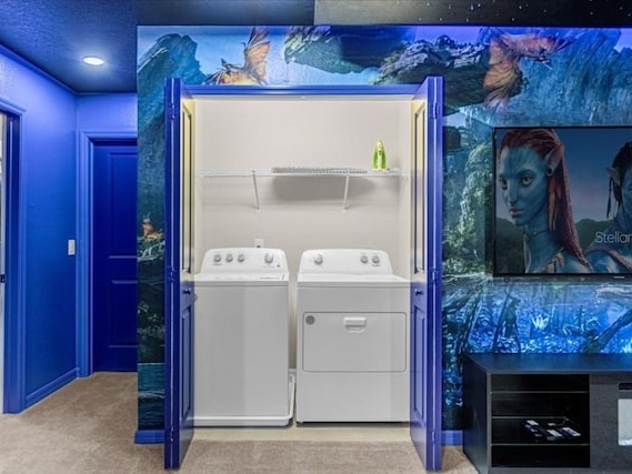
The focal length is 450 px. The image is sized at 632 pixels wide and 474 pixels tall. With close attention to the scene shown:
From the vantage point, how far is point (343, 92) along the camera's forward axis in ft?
8.42

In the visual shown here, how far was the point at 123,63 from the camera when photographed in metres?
3.06

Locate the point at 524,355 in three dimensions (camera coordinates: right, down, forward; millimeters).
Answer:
(1155, 658, 2509)

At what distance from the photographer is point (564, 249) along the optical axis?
2490 mm

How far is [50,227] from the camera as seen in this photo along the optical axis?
3.28 m

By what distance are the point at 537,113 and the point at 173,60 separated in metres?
2.10

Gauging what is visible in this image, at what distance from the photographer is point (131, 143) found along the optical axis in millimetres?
3735

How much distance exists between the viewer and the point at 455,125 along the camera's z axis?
259 cm

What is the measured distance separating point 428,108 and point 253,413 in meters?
2.03

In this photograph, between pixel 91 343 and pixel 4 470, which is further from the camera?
pixel 91 343

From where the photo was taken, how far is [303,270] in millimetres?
3196

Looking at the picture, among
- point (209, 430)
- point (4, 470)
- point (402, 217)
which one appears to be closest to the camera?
point (4, 470)

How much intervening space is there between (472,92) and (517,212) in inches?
28.7

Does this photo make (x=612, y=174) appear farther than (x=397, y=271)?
No

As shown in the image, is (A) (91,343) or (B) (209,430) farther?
(A) (91,343)

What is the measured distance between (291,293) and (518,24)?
7.65ft

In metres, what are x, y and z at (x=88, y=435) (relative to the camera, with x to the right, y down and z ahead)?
(-1.36, 1.18, 2.64)

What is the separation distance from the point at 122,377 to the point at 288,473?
204 centimetres

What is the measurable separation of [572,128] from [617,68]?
478mm

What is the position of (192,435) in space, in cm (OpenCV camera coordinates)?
(-73, 118, 264)

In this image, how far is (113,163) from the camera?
375 centimetres

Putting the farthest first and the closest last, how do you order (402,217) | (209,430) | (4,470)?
1. (402,217)
2. (209,430)
3. (4,470)

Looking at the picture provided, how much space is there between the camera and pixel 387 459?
2.43m
